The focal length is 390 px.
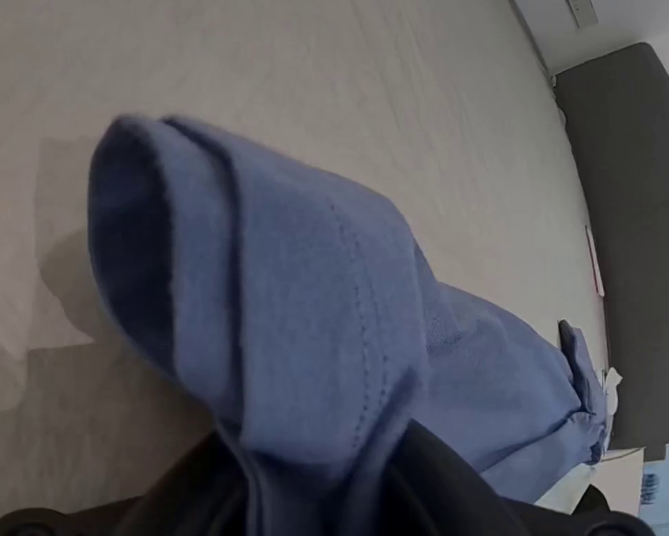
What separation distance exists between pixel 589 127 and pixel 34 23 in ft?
5.511

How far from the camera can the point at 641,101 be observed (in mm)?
1120

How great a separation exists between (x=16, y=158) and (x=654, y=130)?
1.667 meters

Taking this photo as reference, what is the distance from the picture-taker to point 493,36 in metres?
0.552

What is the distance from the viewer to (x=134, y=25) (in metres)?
0.092

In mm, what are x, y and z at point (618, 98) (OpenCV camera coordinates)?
(1140, -625, 1192)

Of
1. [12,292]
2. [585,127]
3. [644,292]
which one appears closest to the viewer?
[12,292]

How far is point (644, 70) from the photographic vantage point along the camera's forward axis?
1120 millimetres

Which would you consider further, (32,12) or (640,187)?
(640,187)

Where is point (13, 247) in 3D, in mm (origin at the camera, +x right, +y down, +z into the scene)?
(-69, -2, 67)

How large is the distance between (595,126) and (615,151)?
144mm

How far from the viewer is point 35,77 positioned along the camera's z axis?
0.070 meters

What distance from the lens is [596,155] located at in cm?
122.9

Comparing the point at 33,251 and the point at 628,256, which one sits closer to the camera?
the point at 33,251

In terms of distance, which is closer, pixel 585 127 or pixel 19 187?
pixel 19 187

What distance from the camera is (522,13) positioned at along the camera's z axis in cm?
119.2

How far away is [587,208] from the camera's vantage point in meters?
1.216

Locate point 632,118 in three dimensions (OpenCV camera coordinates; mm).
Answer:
(1146, -522, 1141)

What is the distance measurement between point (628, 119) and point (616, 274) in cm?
60.9

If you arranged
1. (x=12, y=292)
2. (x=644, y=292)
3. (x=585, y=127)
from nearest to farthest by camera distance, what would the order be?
(x=12, y=292) < (x=644, y=292) < (x=585, y=127)

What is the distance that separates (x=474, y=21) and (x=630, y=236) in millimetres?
1041

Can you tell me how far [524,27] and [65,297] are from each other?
1.538 meters

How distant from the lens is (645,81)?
111.4cm
